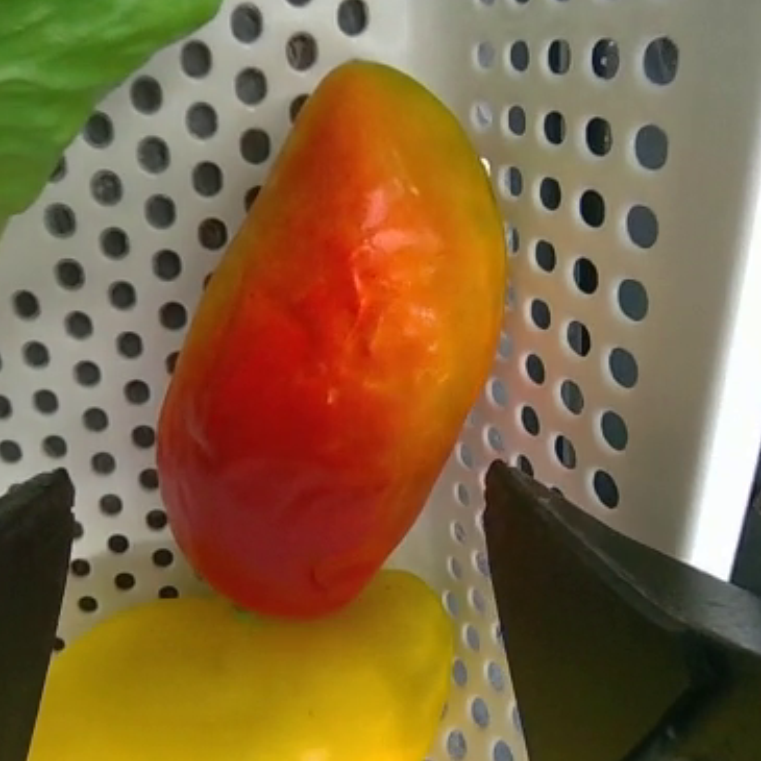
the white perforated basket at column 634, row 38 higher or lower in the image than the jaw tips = Higher.
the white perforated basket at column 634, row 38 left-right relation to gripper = Right.
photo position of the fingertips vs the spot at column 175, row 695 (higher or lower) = Higher.
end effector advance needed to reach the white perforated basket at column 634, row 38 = 2.8 cm.
